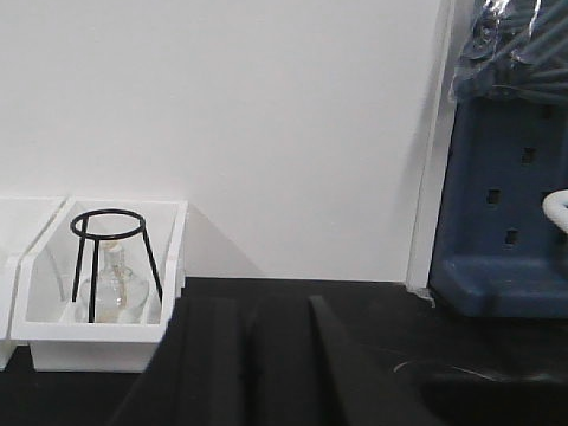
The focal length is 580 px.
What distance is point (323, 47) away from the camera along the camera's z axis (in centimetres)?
71.6

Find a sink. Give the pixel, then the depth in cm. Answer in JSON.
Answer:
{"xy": [529, 417], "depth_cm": 67.1}

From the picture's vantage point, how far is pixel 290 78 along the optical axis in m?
0.726

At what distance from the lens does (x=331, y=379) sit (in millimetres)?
88

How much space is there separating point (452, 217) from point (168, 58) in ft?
1.376

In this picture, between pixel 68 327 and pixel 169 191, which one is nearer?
pixel 68 327

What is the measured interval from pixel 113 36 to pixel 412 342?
20.09 inches

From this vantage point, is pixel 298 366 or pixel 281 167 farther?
pixel 281 167

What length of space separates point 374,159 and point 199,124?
23.5 centimetres

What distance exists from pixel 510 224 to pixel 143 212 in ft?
1.589

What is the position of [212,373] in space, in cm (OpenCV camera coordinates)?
(-1.1, 2.4, 8.9)

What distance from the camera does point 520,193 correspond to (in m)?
0.782

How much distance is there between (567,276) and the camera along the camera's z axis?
790 millimetres

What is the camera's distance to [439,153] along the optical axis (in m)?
0.767

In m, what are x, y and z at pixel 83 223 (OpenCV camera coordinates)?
(-0.233, 0.012, 0.665)

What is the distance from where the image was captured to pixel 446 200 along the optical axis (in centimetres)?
78.2

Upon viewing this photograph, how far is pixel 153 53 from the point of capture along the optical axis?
2.287 ft

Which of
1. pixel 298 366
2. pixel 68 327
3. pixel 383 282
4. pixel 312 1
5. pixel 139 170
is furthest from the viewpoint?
pixel 383 282
